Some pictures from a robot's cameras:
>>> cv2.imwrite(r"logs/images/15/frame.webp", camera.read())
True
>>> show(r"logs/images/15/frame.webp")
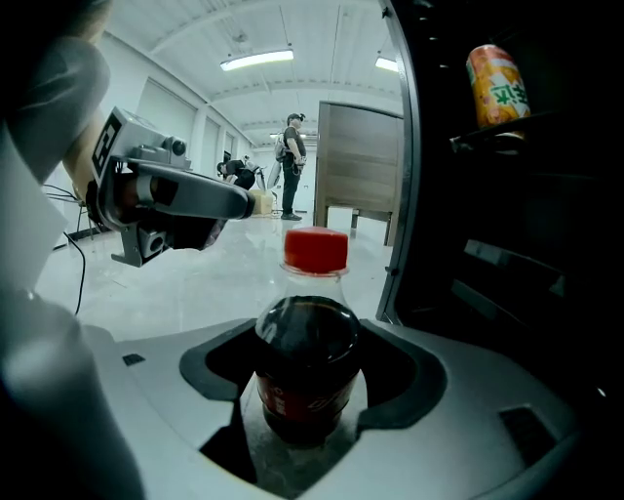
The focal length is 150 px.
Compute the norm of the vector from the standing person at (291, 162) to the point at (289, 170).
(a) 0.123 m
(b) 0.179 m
(a) 0.123 m

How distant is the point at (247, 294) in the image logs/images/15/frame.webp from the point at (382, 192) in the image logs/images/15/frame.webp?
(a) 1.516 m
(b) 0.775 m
(b) 0.775 m

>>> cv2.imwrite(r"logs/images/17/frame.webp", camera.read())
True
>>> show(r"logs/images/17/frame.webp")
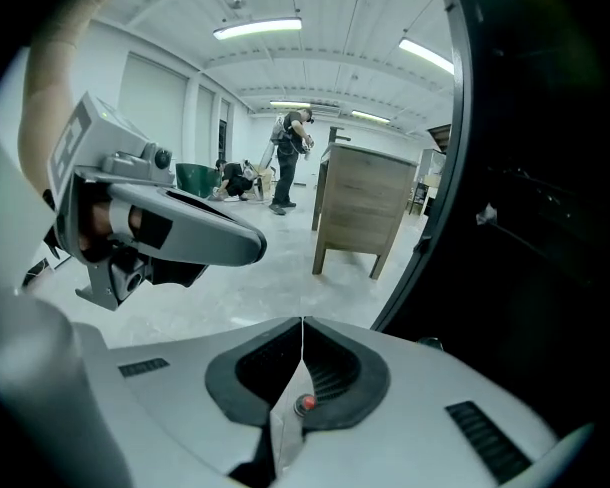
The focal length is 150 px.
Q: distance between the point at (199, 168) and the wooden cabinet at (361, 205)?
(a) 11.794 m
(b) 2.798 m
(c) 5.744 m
(b) 2.798 m

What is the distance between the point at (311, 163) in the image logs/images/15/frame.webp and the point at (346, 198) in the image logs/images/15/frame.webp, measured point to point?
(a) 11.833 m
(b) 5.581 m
(b) 5.581 m

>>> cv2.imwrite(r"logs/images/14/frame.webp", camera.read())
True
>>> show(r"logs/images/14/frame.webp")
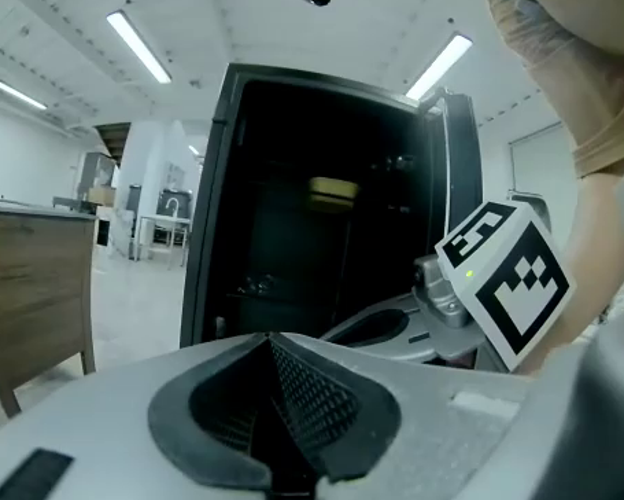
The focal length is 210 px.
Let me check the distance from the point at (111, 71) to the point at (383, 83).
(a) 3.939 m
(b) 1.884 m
(a) 3.939 m

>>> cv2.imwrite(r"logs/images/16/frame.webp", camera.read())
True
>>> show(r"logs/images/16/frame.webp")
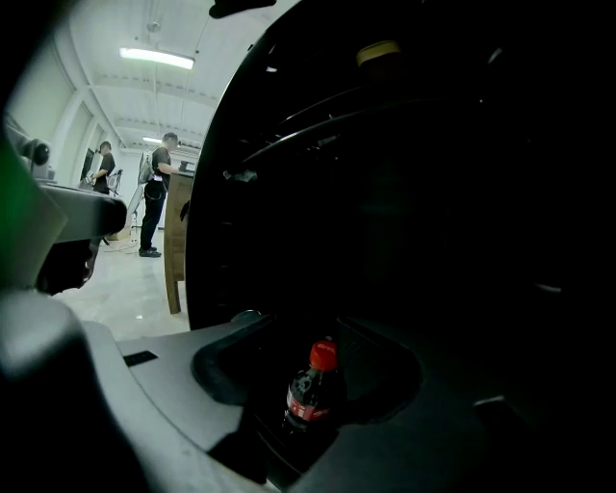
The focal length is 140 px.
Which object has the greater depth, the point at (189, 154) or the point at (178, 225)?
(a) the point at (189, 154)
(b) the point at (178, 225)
(a) the point at (189, 154)

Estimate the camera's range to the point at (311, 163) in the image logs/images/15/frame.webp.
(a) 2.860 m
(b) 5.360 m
(b) 5.360 m

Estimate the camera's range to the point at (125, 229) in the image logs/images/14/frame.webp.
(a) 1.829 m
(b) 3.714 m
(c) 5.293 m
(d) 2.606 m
(d) 2.606 m

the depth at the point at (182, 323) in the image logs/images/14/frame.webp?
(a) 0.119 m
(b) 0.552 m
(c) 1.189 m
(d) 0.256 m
(d) 0.256 m

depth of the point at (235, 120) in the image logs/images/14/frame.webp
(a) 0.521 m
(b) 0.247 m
(b) 0.247 m

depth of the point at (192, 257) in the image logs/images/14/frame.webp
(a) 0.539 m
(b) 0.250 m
(b) 0.250 m

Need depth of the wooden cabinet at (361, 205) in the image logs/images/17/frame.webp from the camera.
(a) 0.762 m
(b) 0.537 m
(a) 0.762 m

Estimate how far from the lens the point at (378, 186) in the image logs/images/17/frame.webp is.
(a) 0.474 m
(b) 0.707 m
(b) 0.707 m

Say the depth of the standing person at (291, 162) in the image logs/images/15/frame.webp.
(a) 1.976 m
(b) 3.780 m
(a) 1.976 m

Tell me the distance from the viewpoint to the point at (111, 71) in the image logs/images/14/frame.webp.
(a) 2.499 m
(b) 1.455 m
(b) 1.455 m

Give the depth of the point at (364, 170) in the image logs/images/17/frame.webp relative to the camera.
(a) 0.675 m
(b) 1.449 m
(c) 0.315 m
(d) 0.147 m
(a) 0.675 m

